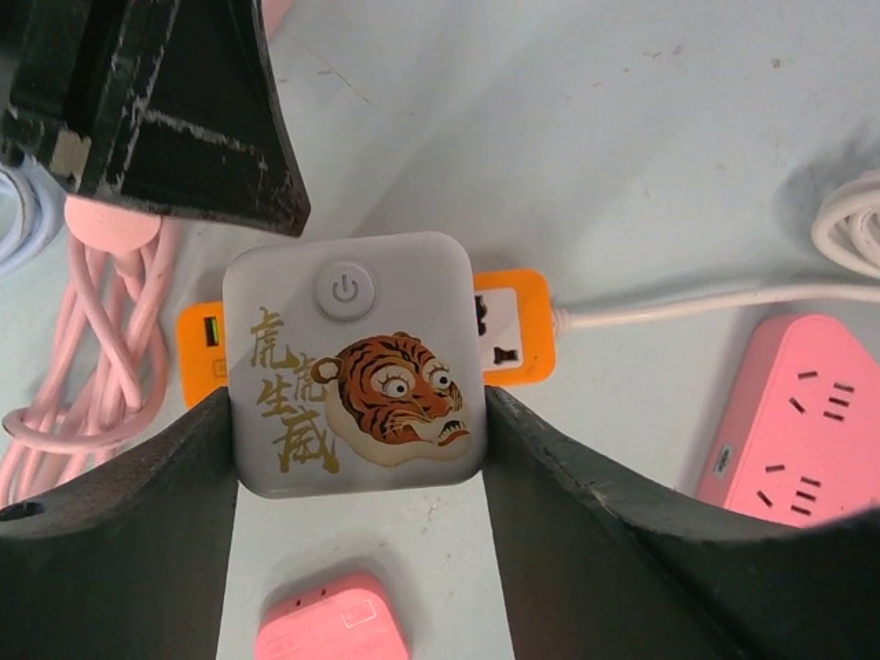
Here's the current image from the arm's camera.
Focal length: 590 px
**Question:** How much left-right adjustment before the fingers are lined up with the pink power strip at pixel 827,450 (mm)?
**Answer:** right by 195

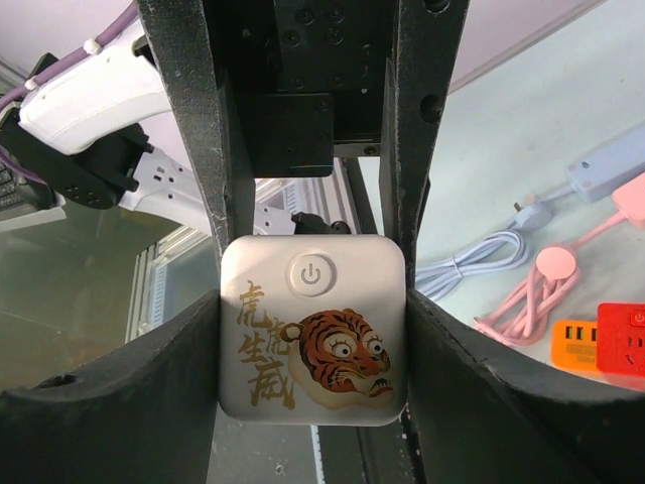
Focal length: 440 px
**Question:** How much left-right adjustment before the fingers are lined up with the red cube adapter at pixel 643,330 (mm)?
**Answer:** right by 258

